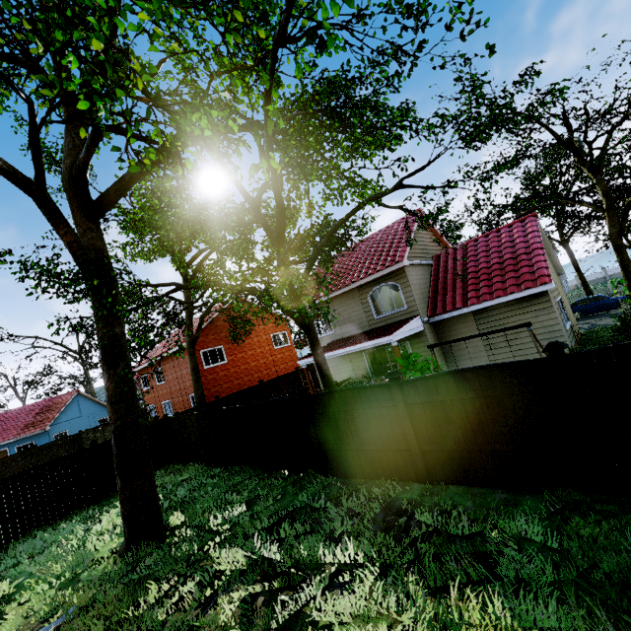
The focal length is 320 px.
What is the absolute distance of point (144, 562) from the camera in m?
7.41

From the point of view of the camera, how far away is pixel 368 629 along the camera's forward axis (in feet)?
13.3

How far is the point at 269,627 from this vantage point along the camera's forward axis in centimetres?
432

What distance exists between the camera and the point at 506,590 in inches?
156

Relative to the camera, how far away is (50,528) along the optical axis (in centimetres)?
1108

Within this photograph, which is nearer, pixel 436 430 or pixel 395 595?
pixel 395 595

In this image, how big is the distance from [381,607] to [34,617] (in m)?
7.47

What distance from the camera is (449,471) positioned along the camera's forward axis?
6551 mm

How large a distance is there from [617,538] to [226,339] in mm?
24565

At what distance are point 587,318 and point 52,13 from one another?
95.9 ft

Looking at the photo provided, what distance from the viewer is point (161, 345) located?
31609 mm

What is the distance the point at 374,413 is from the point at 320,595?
3623mm

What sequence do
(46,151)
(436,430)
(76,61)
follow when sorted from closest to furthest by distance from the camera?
1. (76,61)
2. (436,430)
3. (46,151)

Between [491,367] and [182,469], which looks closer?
[491,367]

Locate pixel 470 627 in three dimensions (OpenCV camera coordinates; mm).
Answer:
(1780, 3578, 3617)

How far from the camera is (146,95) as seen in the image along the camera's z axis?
6.67 metres

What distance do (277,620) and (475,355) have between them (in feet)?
44.8

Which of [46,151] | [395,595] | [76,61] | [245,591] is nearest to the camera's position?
[395,595]

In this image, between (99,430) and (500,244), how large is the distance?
3225 cm

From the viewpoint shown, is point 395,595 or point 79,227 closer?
point 395,595

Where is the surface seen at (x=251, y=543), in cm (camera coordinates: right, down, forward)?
(-138, 495, 684)

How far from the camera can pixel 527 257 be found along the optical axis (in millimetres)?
13852

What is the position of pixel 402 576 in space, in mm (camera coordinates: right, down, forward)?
(1296, 3875, 4688)
